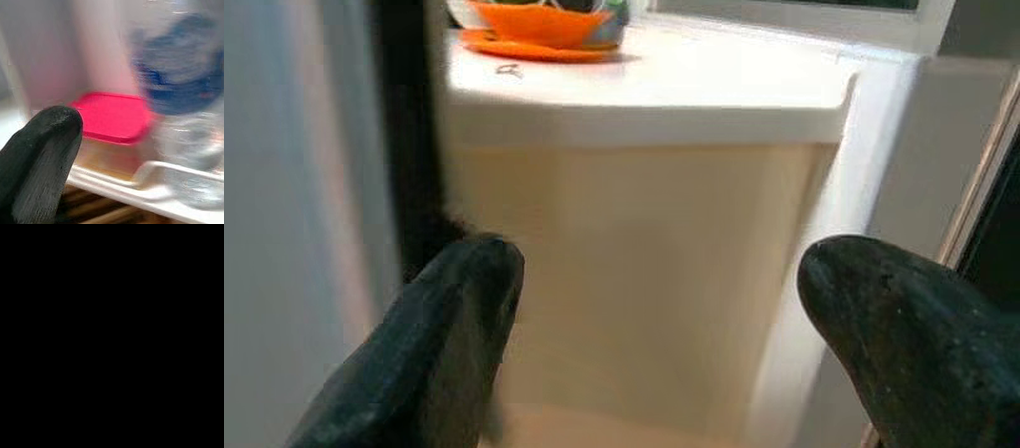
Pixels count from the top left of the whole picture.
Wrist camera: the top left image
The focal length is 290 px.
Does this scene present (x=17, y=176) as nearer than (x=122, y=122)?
Yes

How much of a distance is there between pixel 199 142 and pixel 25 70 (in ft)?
0.557

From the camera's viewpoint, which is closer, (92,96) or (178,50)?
(178,50)

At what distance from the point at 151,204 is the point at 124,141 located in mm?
64

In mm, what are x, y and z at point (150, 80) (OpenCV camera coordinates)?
(26, -21, 187)

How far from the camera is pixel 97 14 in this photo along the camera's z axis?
0.891ft

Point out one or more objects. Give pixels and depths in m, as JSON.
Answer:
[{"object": "red-lidded container", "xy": [109, 119], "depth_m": 0.275}]

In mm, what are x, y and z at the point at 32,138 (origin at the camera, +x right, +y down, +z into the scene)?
(-20, 6, 74)

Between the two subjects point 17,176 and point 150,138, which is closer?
point 17,176

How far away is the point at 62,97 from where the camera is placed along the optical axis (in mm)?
301

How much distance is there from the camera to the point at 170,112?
0.197 meters

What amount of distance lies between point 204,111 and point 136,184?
0.381 ft

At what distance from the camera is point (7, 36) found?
0.256 metres

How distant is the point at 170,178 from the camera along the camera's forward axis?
0.834 ft

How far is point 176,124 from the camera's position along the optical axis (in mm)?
204

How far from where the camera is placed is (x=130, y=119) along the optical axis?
0.264 meters

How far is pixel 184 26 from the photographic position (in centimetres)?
16.9

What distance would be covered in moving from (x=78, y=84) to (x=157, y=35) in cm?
15.3
